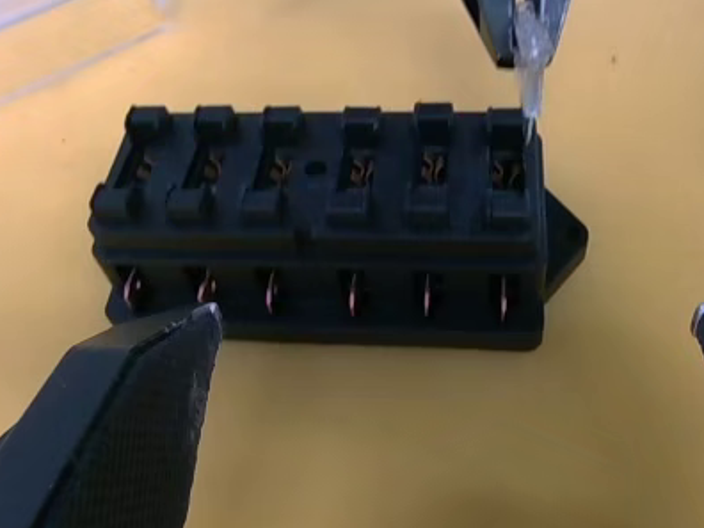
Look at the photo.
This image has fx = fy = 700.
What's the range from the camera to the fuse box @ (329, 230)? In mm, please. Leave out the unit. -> 132
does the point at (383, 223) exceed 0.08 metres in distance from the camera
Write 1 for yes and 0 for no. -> 1
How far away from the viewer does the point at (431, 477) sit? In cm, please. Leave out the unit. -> 12.8
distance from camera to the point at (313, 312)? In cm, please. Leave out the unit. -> 14.5
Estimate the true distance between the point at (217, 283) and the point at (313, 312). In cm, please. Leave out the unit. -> 2.0
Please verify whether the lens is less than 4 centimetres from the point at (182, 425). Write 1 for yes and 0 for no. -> 0
